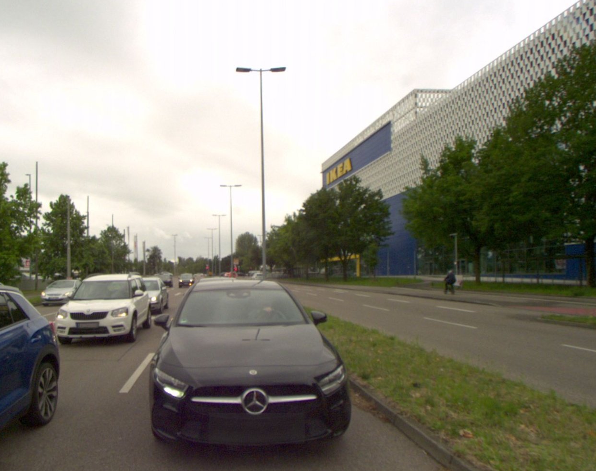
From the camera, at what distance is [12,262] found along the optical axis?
27.3 m

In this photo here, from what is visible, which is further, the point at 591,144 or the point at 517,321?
the point at 591,144

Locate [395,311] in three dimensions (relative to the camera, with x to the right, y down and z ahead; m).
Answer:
(3.85, 3.29, 19.70)

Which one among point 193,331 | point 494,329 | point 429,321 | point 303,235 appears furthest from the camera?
point 303,235

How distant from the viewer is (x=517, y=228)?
38.6 m

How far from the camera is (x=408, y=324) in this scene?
14.5 meters

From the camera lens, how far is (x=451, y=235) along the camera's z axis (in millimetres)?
47526

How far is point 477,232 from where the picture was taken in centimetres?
4392

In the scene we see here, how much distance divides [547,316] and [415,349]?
12.6 metres

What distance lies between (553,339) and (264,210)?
46.2ft

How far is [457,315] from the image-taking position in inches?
746

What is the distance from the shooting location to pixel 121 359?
8.05m

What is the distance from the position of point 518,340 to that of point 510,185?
2498 cm

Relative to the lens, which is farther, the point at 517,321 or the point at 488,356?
the point at 517,321

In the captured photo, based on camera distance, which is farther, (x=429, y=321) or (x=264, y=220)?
(x=264, y=220)

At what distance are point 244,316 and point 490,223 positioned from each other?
33972 millimetres

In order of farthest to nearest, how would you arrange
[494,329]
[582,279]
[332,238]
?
[332,238], [582,279], [494,329]

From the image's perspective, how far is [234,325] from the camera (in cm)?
643

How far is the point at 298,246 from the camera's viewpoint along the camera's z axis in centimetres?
7448

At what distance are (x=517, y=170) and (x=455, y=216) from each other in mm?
7655

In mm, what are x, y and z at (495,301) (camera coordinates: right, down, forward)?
(10398, 3781, 26900)

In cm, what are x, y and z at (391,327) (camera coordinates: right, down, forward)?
(254, 273, 1348)

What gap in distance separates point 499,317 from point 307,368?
16386 mm
